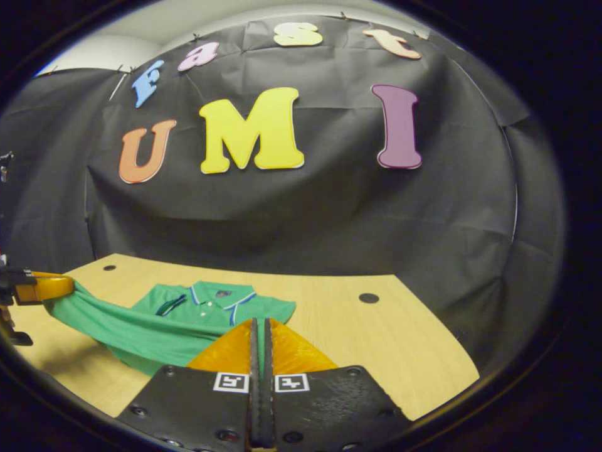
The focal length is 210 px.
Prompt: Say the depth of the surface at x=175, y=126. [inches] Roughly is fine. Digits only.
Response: 22

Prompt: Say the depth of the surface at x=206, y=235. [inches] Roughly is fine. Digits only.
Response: 24

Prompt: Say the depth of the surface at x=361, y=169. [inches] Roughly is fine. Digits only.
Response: 20

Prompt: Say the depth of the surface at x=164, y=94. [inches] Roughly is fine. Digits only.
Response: 21

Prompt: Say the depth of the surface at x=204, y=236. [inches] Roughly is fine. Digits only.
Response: 24

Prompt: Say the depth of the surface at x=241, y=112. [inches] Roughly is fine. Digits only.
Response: 21

